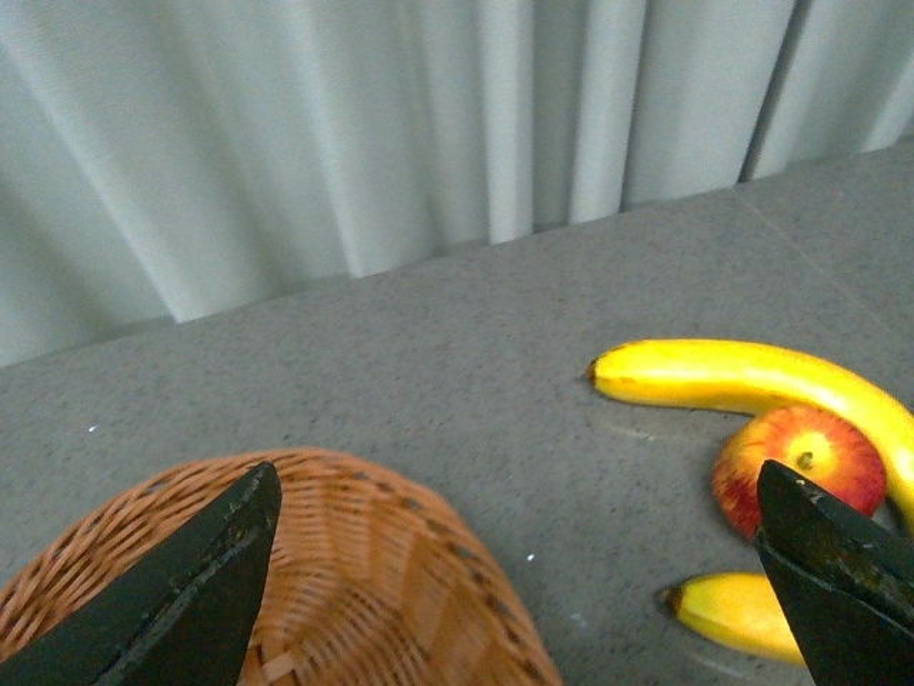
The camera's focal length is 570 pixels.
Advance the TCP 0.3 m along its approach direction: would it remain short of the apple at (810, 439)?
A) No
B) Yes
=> A)
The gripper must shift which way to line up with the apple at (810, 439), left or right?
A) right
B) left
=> A)
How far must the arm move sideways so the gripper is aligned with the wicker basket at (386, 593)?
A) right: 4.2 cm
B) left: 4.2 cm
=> B)
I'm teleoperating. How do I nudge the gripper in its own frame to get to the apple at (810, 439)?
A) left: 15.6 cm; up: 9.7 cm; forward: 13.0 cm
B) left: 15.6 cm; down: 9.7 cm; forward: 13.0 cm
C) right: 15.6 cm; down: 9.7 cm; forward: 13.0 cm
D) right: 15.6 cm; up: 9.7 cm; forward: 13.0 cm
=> C)
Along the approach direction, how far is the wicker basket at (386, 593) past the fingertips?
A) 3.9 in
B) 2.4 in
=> A)
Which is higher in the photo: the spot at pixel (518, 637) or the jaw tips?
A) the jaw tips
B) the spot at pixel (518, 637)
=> A)
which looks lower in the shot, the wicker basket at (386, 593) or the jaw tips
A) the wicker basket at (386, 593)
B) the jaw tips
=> A)
